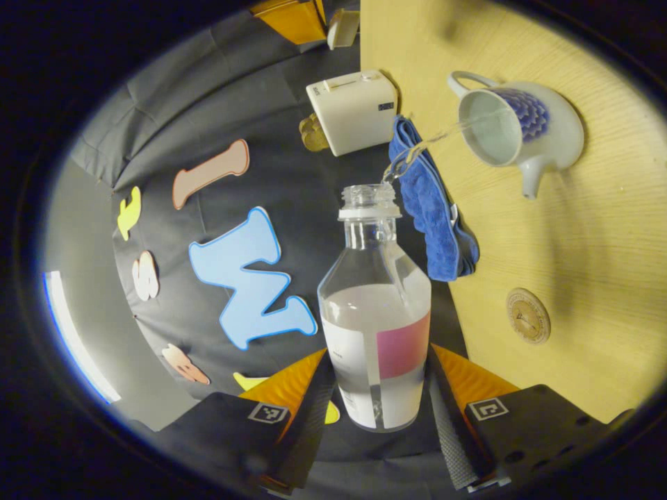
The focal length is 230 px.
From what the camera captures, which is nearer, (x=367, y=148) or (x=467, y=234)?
(x=467, y=234)

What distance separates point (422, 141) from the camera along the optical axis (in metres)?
0.348

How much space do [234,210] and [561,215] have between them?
0.683m

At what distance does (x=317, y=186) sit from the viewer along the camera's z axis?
1.768 ft

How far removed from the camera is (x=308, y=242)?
551 millimetres

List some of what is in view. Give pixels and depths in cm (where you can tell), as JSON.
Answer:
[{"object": "clear water bottle", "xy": [376, 312]}, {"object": "folded blue towel", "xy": [431, 201], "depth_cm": 36.5}, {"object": "round coaster", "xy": [528, 316], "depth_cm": 21.0}, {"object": "wooden table", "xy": [622, 228]}]

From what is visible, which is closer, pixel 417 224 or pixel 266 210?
pixel 417 224

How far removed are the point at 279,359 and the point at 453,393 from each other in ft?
2.031

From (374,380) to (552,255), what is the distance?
0.226 metres

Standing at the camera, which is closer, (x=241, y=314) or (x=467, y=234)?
(x=467, y=234)

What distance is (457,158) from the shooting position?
0.886 feet

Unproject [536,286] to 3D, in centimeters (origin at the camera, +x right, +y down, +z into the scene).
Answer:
(24.7, 5.2, 18.5)

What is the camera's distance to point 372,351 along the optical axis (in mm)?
92

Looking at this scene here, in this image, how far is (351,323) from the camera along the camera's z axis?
9.4 cm

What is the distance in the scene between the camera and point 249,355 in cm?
59.1

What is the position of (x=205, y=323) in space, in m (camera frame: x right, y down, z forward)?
(-0.439, 0.268, 0.614)

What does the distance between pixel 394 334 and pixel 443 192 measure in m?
0.334

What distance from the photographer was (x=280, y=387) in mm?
91
